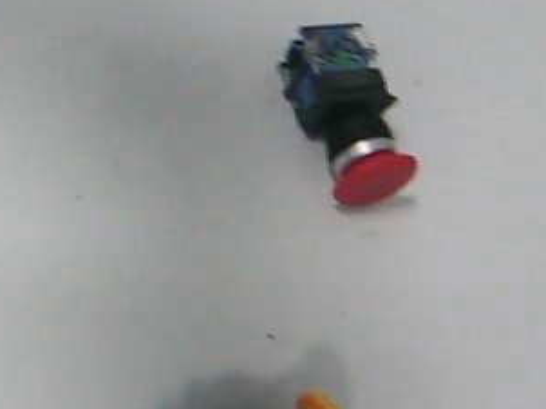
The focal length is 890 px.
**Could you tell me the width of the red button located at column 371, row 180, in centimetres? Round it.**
Just about 4 centimetres.

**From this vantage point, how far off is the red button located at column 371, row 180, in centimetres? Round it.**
It's 38 centimetres away.

